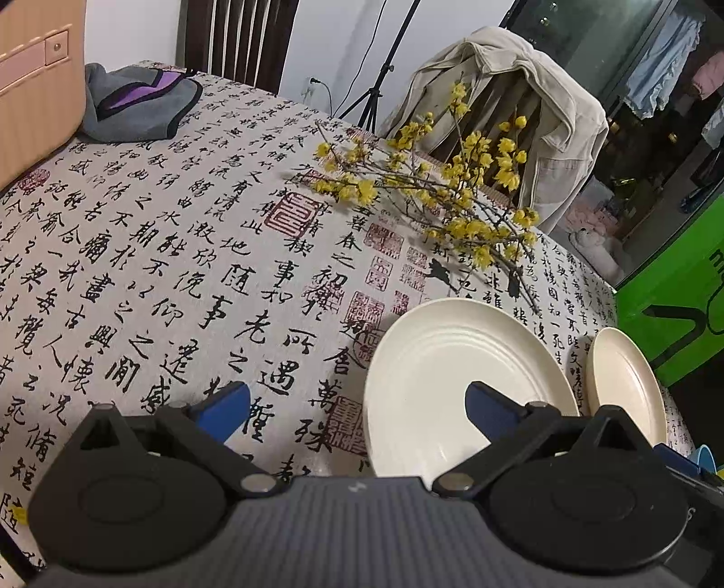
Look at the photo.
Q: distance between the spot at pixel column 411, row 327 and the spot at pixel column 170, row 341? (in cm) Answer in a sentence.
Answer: The distance separating the spot at pixel column 411, row 327 and the spot at pixel column 170, row 341 is roughly 16.4 centimetres.
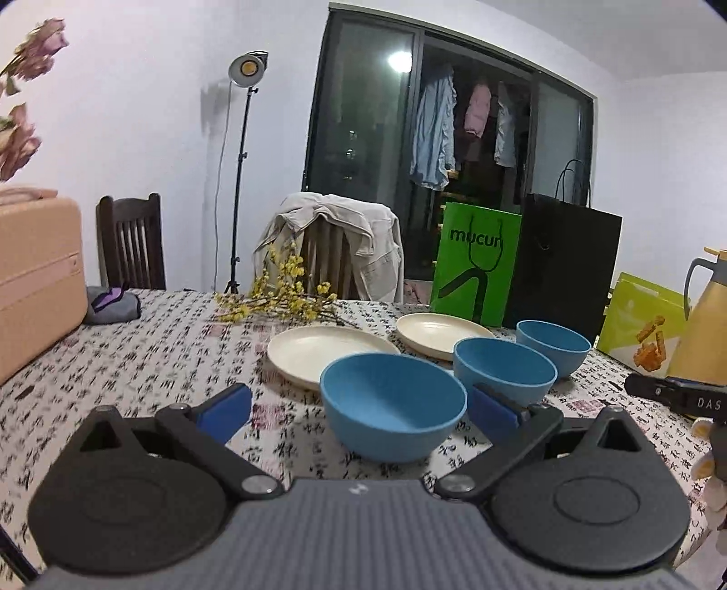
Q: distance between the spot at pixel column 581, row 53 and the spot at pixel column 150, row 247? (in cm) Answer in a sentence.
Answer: The distance separating the spot at pixel column 581, row 53 and the spot at pixel column 150, row 247 is roughly 358.1 centimetres.
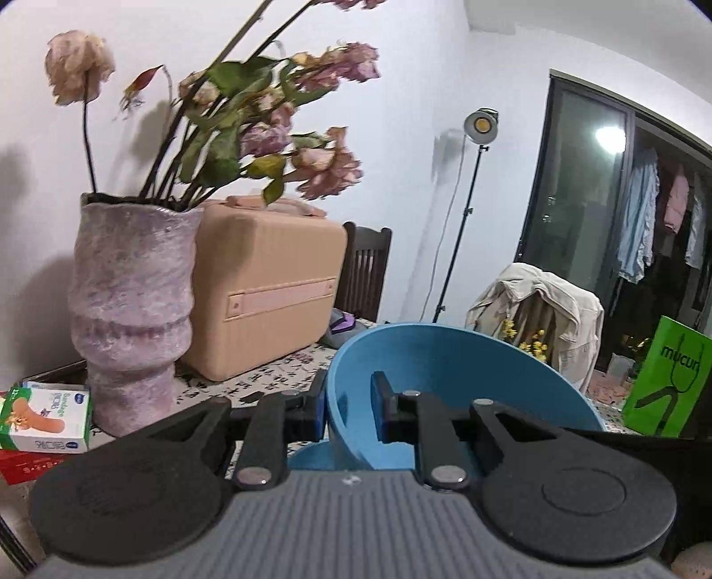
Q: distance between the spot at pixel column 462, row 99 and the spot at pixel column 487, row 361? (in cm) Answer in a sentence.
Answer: The distance separating the spot at pixel column 462, row 99 and the spot at pixel column 487, row 361 is roughly 216.4 centimetres.
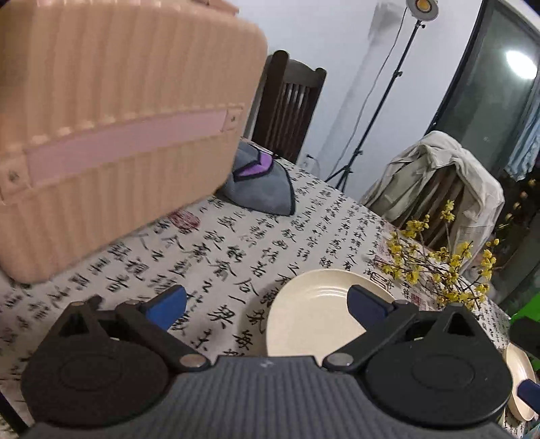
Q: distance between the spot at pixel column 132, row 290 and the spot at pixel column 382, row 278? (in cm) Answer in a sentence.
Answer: The distance separating the spot at pixel column 132, row 290 and the spot at pixel column 382, row 278 is roughly 34.2 centimetres.
